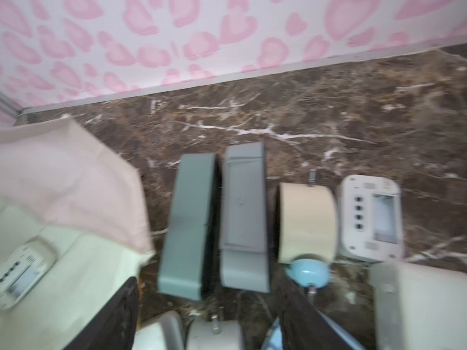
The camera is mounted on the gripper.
fingertips → the white alarm clock located at x=371, y=230 = 22.0 centimeters.
